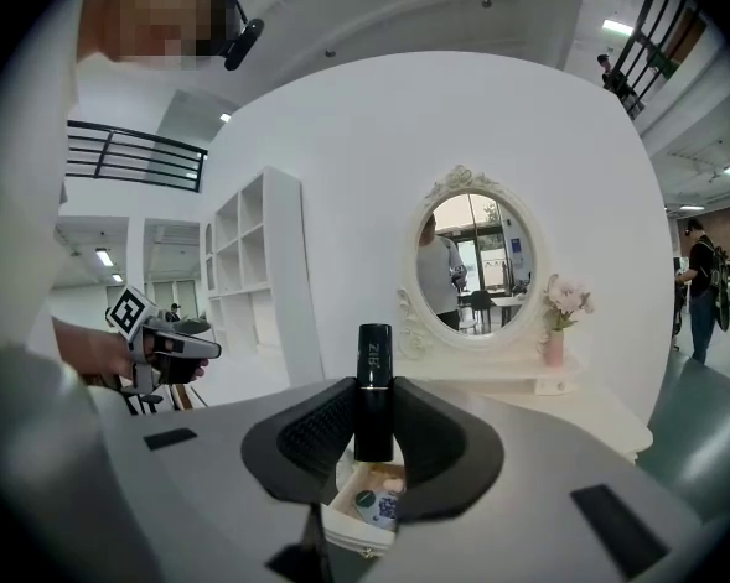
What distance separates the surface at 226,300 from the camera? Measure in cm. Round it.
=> 122 cm
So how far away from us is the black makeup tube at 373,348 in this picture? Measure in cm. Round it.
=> 11 cm
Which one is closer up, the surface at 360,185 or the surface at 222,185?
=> the surface at 360,185
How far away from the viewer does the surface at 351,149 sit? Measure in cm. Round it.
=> 82 cm
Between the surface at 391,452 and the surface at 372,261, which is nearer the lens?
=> the surface at 391,452
